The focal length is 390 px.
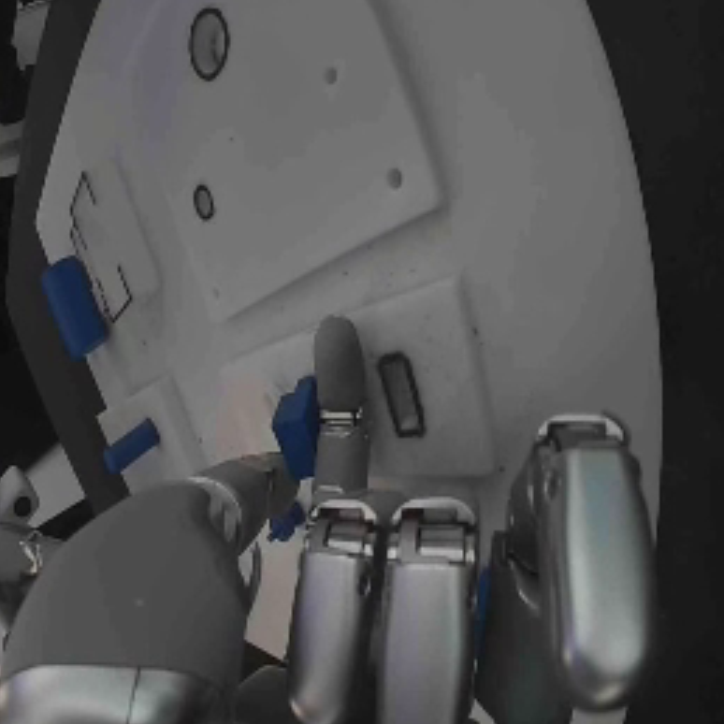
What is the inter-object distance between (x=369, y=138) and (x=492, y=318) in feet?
0.166

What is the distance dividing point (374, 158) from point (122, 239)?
14.4cm

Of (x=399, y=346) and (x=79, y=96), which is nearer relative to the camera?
(x=399, y=346)

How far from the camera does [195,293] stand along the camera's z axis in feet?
0.578

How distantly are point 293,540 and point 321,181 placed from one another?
5.92 inches

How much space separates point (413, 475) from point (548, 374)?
2.26 inches

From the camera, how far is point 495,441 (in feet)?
0.381

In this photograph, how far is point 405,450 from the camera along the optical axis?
12.8cm

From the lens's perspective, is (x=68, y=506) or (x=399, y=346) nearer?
(x=399, y=346)

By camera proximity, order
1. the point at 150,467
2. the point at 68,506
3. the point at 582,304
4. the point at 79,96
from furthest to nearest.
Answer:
the point at 68,506 > the point at 150,467 > the point at 79,96 > the point at 582,304

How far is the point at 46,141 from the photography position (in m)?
0.226

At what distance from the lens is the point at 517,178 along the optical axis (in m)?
0.092

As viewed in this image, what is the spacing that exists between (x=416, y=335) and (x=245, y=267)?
6.9cm

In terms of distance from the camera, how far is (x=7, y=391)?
3.809 ft

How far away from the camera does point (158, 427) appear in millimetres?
221

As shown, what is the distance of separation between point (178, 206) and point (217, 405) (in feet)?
0.287

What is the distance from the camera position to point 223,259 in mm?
145

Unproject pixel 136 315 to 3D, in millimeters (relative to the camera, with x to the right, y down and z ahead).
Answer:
(-140, -28, 215)

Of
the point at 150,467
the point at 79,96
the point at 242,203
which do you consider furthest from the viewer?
the point at 150,467

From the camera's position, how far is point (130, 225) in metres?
0.176

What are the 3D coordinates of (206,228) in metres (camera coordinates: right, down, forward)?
(-0.060, -0.045, 0.144)

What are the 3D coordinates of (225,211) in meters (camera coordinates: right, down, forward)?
(-0.049, -0.047, 0.136)
